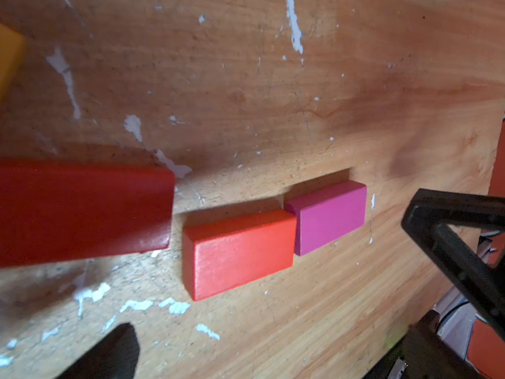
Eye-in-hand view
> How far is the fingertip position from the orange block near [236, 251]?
I estimate 1.7 inches.
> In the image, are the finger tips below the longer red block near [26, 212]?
Yes.
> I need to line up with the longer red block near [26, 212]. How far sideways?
2.8 inches left to line up with the longer red block near [26, 212].
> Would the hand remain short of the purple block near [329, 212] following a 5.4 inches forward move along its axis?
no
